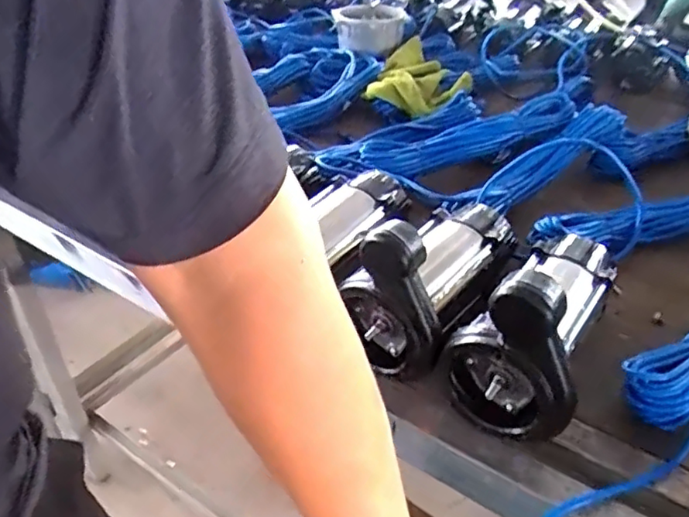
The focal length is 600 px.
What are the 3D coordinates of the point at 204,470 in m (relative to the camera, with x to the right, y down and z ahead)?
(-0.370, 0.563, 1.581)

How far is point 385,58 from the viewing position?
1.25 meters

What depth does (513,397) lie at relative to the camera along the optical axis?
549 millimetres

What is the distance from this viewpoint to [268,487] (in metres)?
1.55

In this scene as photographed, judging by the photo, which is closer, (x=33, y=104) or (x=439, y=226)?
(x=33, y=104)

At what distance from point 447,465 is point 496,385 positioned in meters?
0.10

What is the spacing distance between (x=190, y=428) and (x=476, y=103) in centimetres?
114.8

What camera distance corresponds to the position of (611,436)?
1.837ft

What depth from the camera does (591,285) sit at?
630 mm

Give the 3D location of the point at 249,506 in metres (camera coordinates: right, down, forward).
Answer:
(-0.244, 0.639, 1.538)

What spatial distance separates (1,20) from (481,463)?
0.50 metres

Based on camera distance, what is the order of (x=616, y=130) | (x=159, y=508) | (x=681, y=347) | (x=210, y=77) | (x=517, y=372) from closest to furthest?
(x=210, y=77), (x=517, y=372), (x=681, y=347), (x=616, y=130), (x=159, y=508)

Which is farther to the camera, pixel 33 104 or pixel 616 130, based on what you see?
pixel 616 130

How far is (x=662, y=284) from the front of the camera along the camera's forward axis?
74.8 centimetres

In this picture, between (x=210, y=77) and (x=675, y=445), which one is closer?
(x=210, y=77)

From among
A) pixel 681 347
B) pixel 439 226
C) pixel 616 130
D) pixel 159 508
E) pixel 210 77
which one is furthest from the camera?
pixel 159 508

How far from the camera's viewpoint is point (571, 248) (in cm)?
68.9

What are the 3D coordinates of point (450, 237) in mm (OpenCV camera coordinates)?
(123, -24, 692)

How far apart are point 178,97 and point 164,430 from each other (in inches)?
61.38

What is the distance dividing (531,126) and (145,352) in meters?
1.04

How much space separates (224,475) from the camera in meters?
1.58

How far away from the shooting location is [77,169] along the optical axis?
0.724 feet

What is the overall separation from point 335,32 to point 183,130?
1231 mm
